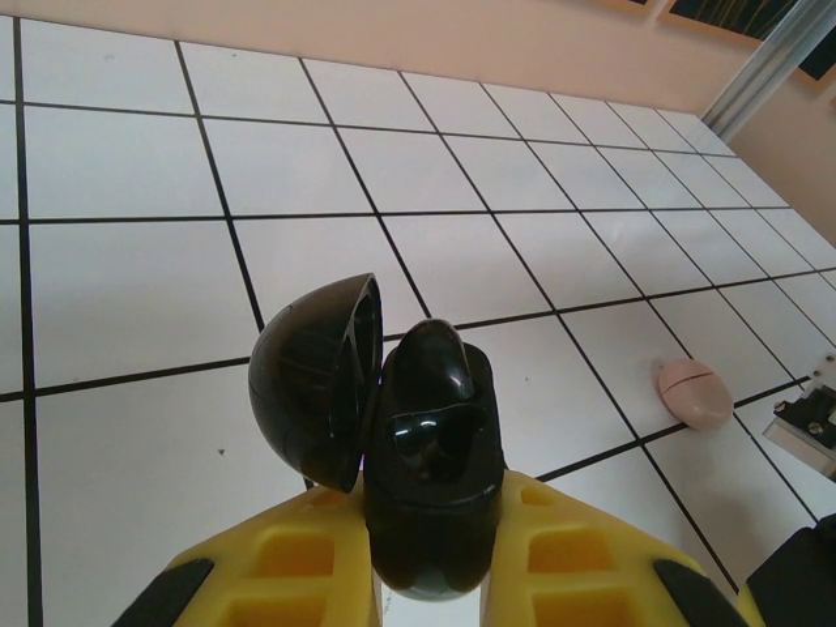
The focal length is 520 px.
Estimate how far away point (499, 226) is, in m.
0.403
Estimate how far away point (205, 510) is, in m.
0.207
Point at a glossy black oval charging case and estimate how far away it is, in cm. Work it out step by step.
Location: (422, 418)
Edge pixels: (295, 301), (493, 538)
Size in the image = √((493 − 295)² + (538 − 301)²) = 309 px
Physical size ≈ 4.6 cm
Depth = focal length × physical size / size in the image = 520 × 4.6 / 309 = 7.7 cm
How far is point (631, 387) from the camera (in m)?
0.341
